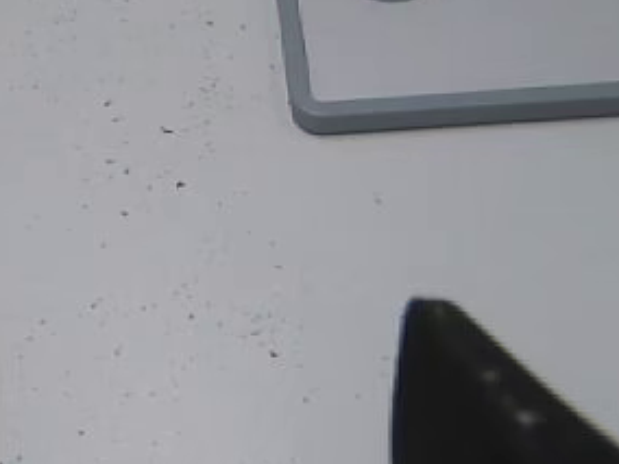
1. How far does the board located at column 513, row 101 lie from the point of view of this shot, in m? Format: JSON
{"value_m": 0.40}
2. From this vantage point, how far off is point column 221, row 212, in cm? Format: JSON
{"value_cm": 38}
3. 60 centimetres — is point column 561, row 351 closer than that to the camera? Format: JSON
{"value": true}
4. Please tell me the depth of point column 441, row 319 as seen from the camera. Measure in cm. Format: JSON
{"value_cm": 12}
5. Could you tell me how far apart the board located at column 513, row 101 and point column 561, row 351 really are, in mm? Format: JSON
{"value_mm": 93}
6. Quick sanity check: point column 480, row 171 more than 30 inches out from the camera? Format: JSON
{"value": false}
